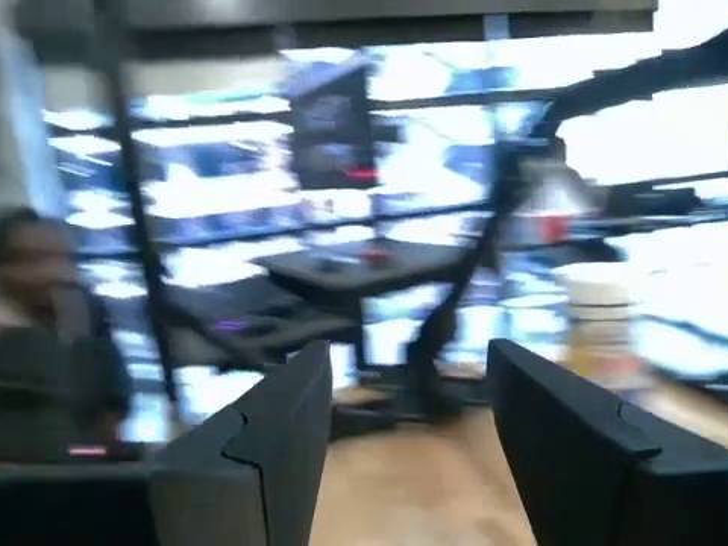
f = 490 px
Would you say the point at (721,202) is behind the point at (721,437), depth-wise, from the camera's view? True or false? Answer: true
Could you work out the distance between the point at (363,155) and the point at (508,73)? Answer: 277 centimetres
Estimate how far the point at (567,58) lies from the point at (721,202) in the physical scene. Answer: 158 centimetres
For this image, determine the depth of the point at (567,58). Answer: 357 centimetres
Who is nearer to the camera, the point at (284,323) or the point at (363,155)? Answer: the point at (284,323)
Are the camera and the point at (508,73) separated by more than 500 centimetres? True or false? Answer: false
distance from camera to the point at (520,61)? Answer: 352 centimetres
